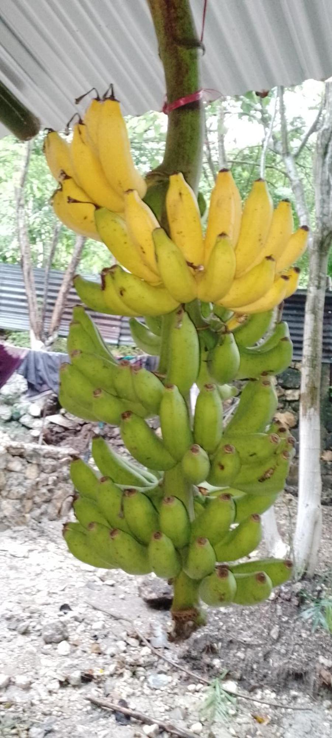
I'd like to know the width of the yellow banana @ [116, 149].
1.6 in
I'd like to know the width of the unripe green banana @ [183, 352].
1.6 in
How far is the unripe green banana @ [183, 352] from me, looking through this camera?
43.2 in
